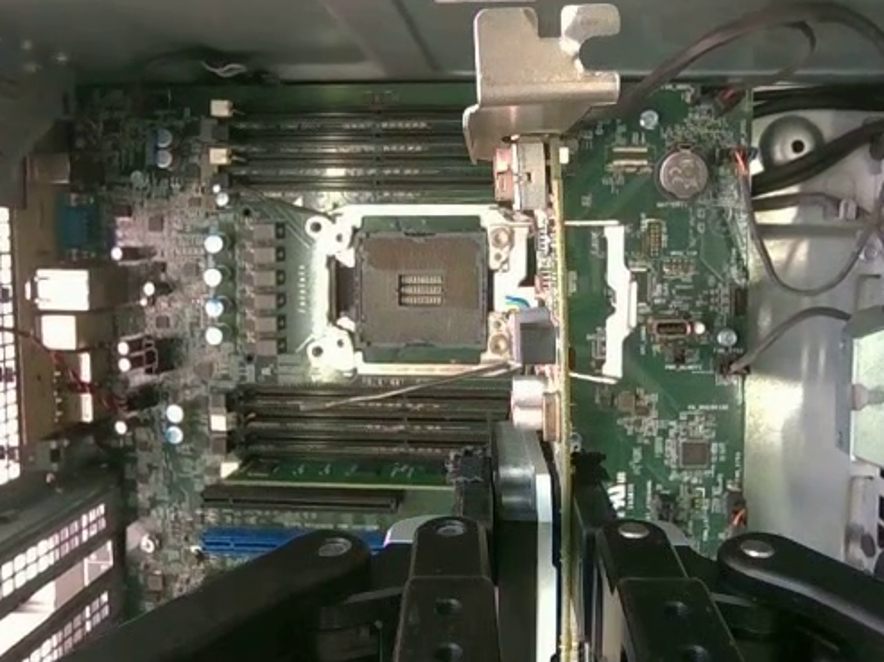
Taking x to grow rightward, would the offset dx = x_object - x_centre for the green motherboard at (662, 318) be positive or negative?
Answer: Positive
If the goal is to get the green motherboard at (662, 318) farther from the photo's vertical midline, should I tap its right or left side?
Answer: Left
